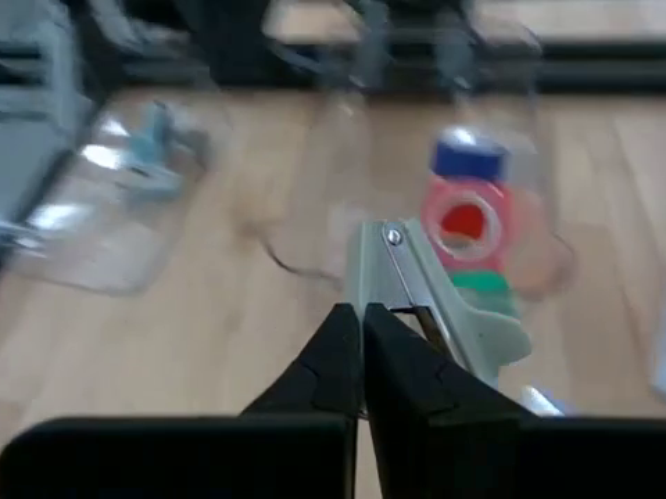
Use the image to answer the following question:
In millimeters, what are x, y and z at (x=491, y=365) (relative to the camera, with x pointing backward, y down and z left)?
(-136, 35, -47)

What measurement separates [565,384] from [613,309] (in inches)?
2.88

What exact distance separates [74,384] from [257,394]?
0.140 meters

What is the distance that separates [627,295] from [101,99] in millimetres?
566

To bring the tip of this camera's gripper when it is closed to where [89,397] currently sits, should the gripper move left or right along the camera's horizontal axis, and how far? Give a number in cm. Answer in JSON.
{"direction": "left", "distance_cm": 18.5}

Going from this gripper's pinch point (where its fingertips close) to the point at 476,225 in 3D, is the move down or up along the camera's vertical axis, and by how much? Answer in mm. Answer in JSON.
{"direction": "up", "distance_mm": 35}

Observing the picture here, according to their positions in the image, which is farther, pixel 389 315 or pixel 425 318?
pixel 425 318

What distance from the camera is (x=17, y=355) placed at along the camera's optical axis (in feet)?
1.130

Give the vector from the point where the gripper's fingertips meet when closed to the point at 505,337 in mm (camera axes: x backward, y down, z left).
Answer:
(-29, 9, -46)

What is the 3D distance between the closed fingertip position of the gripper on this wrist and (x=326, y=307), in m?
0.241

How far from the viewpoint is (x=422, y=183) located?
1.359 ft

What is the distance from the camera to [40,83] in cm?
56.0

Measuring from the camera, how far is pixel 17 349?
0.347 m

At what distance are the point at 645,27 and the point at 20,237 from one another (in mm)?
703

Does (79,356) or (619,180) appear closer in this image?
(79,356)

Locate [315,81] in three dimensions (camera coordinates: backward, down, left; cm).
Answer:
(-49.6, -18.6, 2.0)

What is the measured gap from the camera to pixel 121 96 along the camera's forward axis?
1.751 ft

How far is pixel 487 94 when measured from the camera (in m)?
0.475

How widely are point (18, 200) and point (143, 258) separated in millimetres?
171

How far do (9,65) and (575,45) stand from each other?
0.689 m

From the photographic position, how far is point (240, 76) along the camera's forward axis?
0.508 meters

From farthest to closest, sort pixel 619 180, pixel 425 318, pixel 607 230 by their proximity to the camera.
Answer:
pixel 619 180 → pixel 607 230 → pixel 425 318

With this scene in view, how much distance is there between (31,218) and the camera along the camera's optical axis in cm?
42.6

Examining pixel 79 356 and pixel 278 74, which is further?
pixel 278 74

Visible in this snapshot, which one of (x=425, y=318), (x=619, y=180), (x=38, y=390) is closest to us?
(x=425, y=318)

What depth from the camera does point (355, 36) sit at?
1.828 ft

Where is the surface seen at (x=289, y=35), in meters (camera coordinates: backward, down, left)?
(-0.574, -0.276, 0.057)
